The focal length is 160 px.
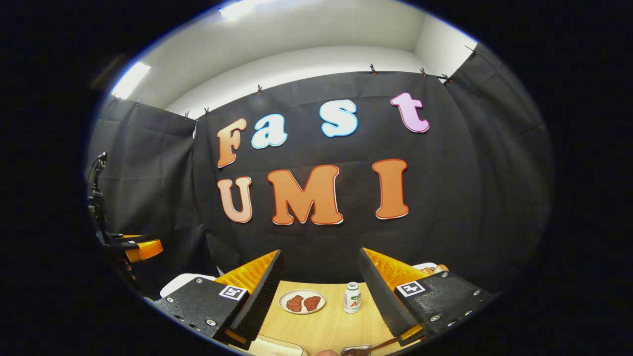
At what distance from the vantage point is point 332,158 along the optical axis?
0.76 metres

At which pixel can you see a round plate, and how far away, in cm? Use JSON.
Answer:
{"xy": [301, 301], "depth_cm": 50.5}

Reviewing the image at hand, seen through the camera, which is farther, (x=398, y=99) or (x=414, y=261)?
(x=398, y=99)

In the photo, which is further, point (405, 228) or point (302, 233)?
point (302, 233)

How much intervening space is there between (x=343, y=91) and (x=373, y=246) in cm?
97.9

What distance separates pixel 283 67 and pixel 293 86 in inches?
15.99

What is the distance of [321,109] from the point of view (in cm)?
79.8

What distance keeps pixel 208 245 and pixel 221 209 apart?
381 millimetres

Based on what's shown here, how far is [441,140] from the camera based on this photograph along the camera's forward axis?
641 mm

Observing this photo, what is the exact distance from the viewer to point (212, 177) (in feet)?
2.93

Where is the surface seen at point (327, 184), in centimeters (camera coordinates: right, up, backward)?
(4.6, -1.4, -74.8)

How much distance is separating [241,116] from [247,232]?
0.83 meters

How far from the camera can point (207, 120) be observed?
92.1 centimetres

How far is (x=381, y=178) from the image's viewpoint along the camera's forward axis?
70.2cm

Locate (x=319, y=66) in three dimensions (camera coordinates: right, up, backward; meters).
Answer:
(0.009, 0.999, -0.907)

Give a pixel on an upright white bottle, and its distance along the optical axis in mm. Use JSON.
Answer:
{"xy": [351, 298], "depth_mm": 364}

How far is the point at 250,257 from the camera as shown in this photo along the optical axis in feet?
2.70

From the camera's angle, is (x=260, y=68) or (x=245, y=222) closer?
(x=245, y=222)

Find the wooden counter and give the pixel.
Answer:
(326, 324)

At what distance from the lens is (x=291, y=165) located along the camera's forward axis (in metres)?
0.79
